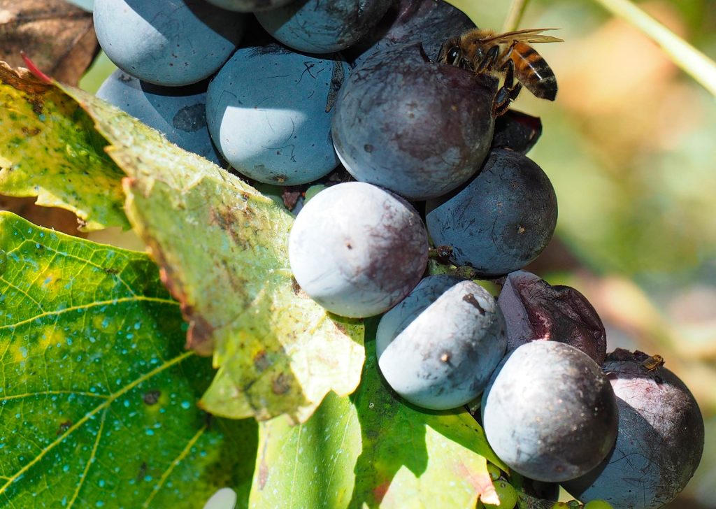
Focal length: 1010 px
**Question:** Could you estimate how far the honeybee at x=505, y=62 is from the camera?
**Answer:** It's about 11 cm away.

**Question:** What is the depth value of the point at x=245, y=310?
**Answer:** Roughly 11 cm.

**Question:** dist the blue-purple grape at x=276, y=114 to the green grape leaf at x=229, y=275?
**Answer:** approx 2 cm

**Question:** Less than 20 cm between the lens and the green grape leaf at x=229, y=275?
**Answer:** Yep

**Question:** What depth does the camera see the blue-purple grape at x=276, y=114 at?
**Answer:** 11 cm from the camera.

